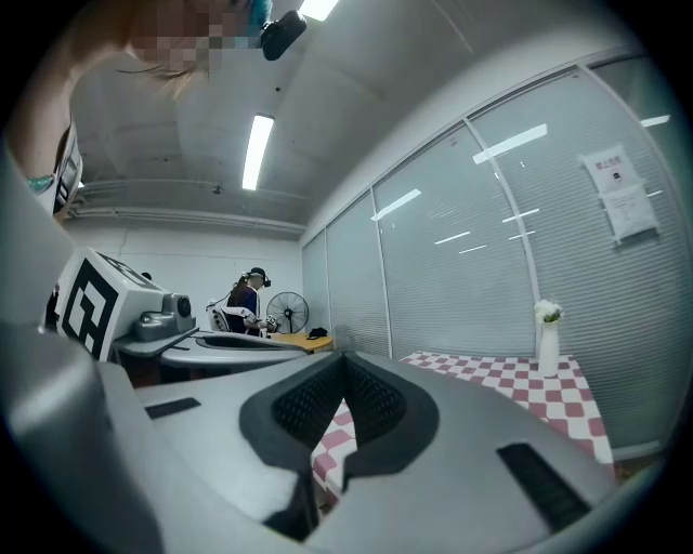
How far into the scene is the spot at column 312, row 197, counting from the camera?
Its depth is about 3.030 metres.
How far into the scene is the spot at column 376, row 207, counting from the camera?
Its depth is about 1.626 metres.
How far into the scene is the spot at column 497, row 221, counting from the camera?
Its depth is about 0.745 metres.
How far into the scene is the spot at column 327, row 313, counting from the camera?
Its depth is about 2.353 metres.
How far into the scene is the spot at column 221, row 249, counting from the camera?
Its depth is about 2.696 metres.
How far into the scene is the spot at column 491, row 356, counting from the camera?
Its depth is about 0.720 metres.
